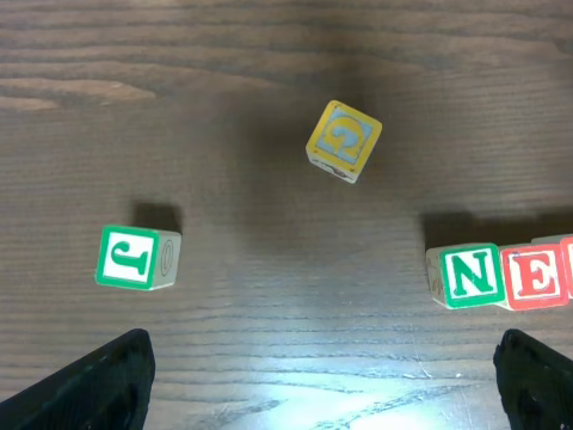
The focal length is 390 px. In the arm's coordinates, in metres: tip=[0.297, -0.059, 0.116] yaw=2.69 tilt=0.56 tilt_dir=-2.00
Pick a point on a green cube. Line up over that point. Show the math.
Green cube: at (136, 258)
Going straight down, the gripper lands at: (322, 297)
Gap right in the image: about -0.094 m
Gap up in the image: about 0.021 m
Image right, in the arm's axes = (cos(yaw), sin(yaw)) = (cos(2.69), sin(2.69)) = (-0.900, 0.436)
Image up, in the arm's axes = (-sin(yaw), cos(yaw)) = (-0.436, -0.900)
Move = gap right * image right + gap up * image up = -0.094 * (-0.900, 0.436) + 0.021 * (-0.436, -0.900) = (0.075, -0.060) m
New position = tip + move = (0.297, -0.059) + (0.075, -0.060) = (0.372, -0.119) m
Length of the move = sqrt(0.075^2 + (-0.060)^2) = 0.096 m
Lined up to begin with (within 0.02 m)? 0.096 >= 0.02, so no
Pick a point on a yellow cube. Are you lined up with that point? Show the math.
Yellow cube: at (344, 141)
Going straight down, the gripper lands at: (322, 297)
Gap right in the image: about 0.011 m
Gap up in the image: about 0.081 m
Image right, in the arm's axes = (cos(yaw), sin(yaw)) = (cos(2.69), sin(2.69)) = (-0.900, 0.436)
Image up, in the arm's axes = (-sin(yaw), cos(yaw)) = (-0.436, -0.900)
Move = gap right * image right + gap up * image up = 0.011 * (-0.900, 0.436) + 0.081 * (-0.436, -0.900) = (-0.045, -0.068) m
New position = tip + move = (0.297, -0.059) + (-0.045, -0.068) = (0.252, -0.127) m
Length of the move = sqrt((-0.045)^2 + (-0.068)^2) = 0.082 m
Lined up (within 0.02 m)? 0.082 >= 0.02, so no
